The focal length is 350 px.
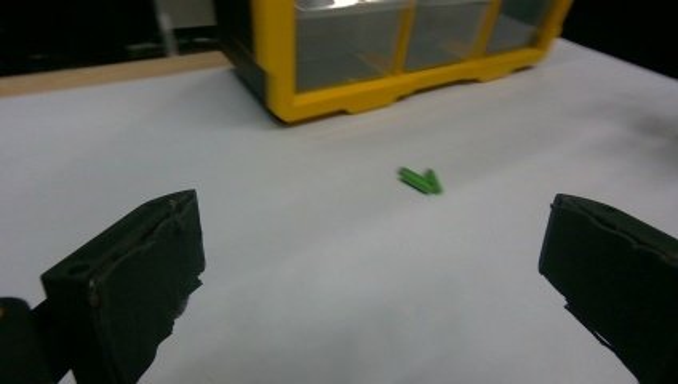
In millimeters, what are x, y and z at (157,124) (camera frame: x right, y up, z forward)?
(-155, 58, 295)

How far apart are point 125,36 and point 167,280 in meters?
1.73

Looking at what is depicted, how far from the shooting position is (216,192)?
0.24 m

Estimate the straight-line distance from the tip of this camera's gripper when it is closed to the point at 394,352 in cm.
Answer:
9.6

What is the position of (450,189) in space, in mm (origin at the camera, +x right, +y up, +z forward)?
(86, 2, 268)

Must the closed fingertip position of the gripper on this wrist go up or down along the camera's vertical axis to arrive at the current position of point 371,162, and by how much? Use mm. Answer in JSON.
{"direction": "up", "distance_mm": 32}

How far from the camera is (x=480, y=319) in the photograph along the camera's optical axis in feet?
0.63

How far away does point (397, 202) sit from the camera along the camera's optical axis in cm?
25.2

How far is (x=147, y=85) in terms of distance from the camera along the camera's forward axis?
34.2 centimetres

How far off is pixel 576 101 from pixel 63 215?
0.51 m

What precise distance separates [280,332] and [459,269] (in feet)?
0.37

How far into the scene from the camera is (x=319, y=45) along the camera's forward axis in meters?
0.29

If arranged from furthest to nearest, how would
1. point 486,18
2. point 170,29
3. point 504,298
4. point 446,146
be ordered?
point 170,29
point 486,18
point 446,146
point 504,298

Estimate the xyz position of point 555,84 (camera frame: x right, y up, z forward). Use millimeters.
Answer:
(276, 138, 438)

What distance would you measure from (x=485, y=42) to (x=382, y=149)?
211 mm

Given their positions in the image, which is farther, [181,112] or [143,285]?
[181,112]

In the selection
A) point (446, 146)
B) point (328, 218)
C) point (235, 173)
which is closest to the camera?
point (328, 218)

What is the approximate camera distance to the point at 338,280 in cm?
20.0

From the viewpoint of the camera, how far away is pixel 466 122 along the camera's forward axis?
346mm

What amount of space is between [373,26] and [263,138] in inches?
5.38

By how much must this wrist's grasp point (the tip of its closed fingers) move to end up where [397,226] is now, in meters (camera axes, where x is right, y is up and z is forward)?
(0.030, -0.016, 0.122)

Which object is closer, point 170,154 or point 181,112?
point 170,154

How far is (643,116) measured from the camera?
1.296 feet

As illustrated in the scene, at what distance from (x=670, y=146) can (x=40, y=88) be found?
0.63 meters

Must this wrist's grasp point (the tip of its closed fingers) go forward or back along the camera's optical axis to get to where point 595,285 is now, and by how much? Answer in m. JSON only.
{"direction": "back", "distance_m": 0.039}

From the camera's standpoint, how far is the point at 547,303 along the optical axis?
7.99 inches

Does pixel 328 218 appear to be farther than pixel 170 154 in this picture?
No
